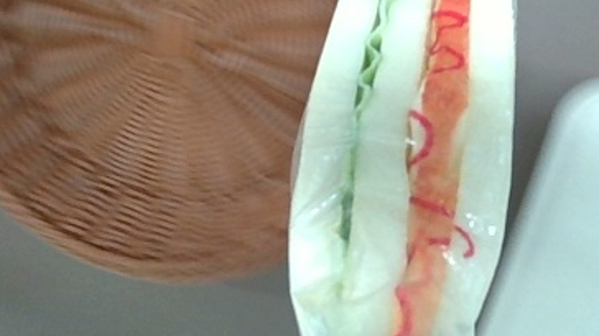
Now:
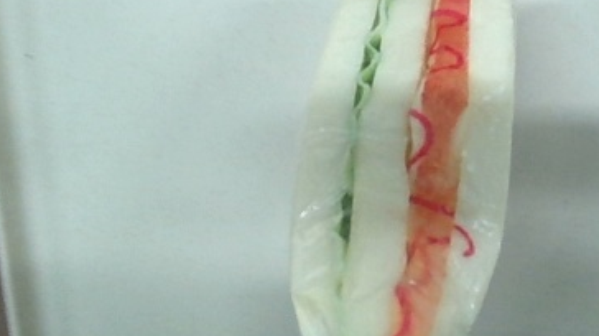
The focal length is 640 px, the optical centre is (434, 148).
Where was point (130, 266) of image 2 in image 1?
[555, 317]
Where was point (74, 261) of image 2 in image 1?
[523, 305]
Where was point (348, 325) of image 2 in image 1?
moved
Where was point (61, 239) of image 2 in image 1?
[521, 291]
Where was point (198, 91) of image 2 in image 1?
out of view
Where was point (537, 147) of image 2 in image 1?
out of view
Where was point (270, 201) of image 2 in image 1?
out of view
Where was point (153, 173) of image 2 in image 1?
[594, 272]
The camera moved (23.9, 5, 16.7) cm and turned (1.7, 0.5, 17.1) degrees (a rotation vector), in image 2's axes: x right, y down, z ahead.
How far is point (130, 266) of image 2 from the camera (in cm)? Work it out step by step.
In image 1: (555, 317)
Lens distortion: small
With the camera's turn undone = (555, 317) rotated by (-1.7, -0.5, -17.1) degrees = (598, 294)
Shift in x = 598 − 130 = 468 px
Pixels from centre = 598 − 434 = 164 px
Depth = (focal length × move right − pixels from centre × move ahead) / shift = (640 × 23.9 − 164 × 16.7) / 468 = (15296 − 2738.8) / 468 = 12557.2 / 468 = 26.8 cm
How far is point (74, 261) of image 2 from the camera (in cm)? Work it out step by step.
In image 1: (523, 305)
Lens distortion: small
With the camera's turn undone = (523, 305) rotated by (-1.7, -0.5, -17.1) degrees = (563, 292)
Shift in x = 563 − 74 = 489 px
Pixels from centre = 563 − 434 = 129 px
Depth = (focal length × move right − pixels from centre × move ahead) / shift = (640 × 23.9 − 129 × 16.7) / 489 = (15296 − 2154.3) / 489 = 13141.7 / 489 = 26.9 cm
